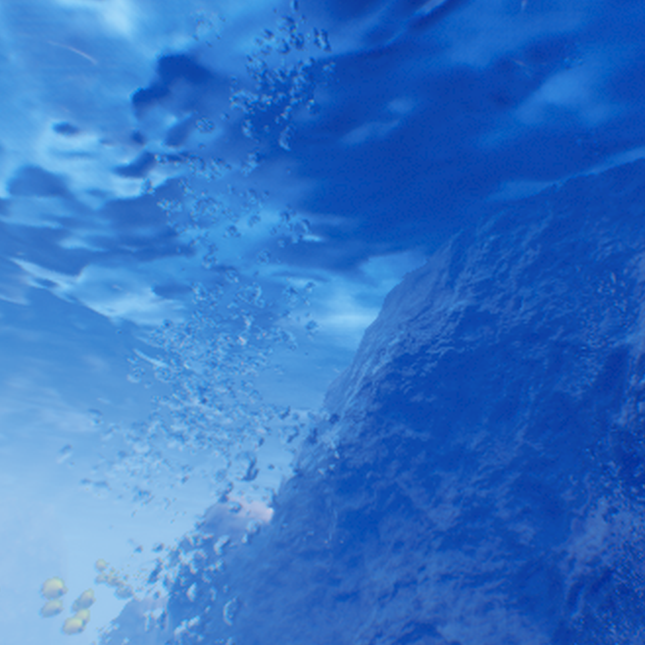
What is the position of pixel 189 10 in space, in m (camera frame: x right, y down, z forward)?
(-1.57, -3.82, 8.22)

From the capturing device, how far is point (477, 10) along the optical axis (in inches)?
299

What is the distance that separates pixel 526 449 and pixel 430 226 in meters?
4.45

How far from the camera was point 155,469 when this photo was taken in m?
32.7

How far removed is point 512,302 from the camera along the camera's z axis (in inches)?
407

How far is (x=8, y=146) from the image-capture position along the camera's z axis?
11009mm

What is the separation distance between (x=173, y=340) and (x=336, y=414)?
6.92 m

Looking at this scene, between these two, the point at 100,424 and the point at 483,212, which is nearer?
the point at 483,212

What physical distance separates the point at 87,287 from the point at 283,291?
14.9ft

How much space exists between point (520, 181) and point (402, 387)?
4153 millimetres

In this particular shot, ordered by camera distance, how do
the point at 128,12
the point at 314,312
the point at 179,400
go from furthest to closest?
the point at 179,400 → the point at 314,312 → the point at 128,12

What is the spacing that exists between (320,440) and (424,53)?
287 inches

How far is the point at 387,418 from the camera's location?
11518 mm

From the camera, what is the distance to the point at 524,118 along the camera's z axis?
9.01 m

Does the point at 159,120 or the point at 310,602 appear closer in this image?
the point at 159,120

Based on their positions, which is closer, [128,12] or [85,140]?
[128,12]

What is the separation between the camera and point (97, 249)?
13.7 meters

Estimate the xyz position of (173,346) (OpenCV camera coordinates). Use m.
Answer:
(-3.95, 0.70, 17.93)

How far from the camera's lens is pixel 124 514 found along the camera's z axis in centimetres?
4760

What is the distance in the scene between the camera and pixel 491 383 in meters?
10.7

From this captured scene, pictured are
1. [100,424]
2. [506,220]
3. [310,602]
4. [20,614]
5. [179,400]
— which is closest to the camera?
[506,220]

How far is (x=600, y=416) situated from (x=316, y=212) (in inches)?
240

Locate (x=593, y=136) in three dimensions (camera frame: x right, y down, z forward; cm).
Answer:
(410, -279, 912)
